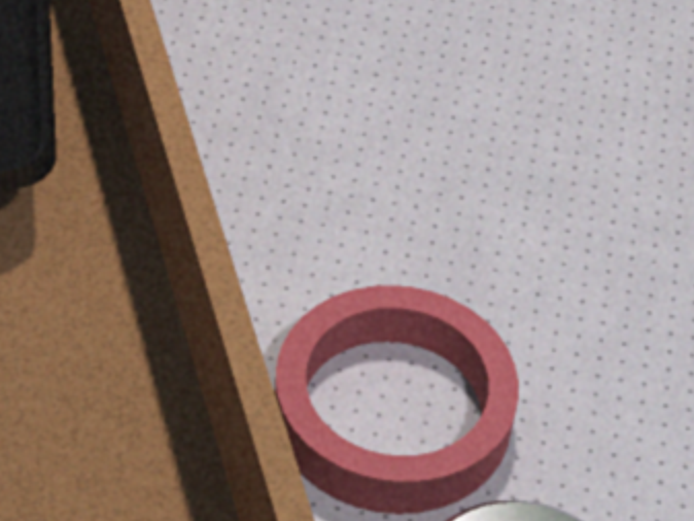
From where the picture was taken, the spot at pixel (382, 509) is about 870 mm away.
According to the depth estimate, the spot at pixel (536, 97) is 1031 mm from the camera.
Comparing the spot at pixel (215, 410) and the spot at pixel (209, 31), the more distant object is the spot at pixel (209, 31).
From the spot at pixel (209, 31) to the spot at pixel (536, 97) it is 162 mm.
